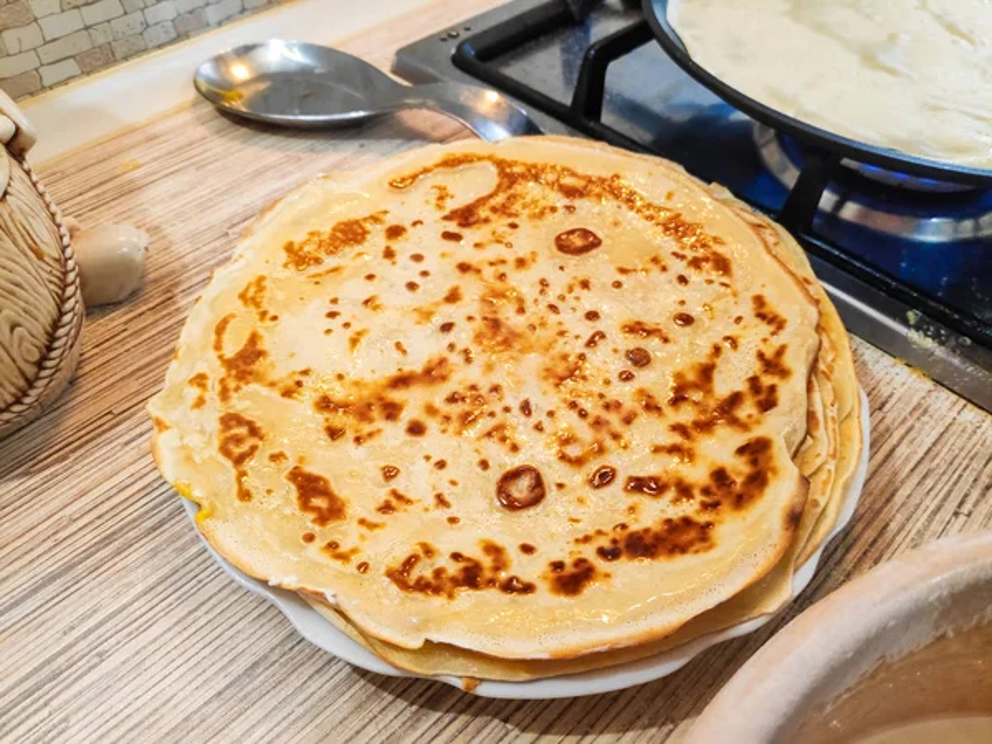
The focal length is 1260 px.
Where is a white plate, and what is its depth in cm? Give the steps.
Position in the image: (551, 685)
Endpoints: (303, 635), (809, 581)
Apparent span = √((809 − 303)² + (635 − 581)²) = 509 px
Actual span ≈ 14.7 cm
Depth = focal length × actual span ÷ apparent span = 1260 × 14.7 ÷ 509 = 36.4 cm
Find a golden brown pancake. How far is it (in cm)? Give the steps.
Position in the image: (501, 400)
Endpoints: (149, 405), (809, 395)
Apparent span = √((809 − 149)² + (405 − 395)²) = 660 px
Actual span ≈ 21.8 cm
Depth = focal length × actual span ÷ apparent span = 1260 × 21.8 ÷ 660 = 41.6 cm
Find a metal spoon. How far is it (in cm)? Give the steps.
Position in the image: (339, 90)
Endpoints: (197, 73), (528, 116)
Apparent span = √((528 − 197)² + (116 − 73)²) = 334 px
Actual span ≈ 15.1 cm
Depth = focal length × actual span ÷ apparent span = 1260 × 15.1 ÷ 334 = 57.0 cm
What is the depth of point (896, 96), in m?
0.530
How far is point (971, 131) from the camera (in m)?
0.510
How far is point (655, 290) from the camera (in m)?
0.449
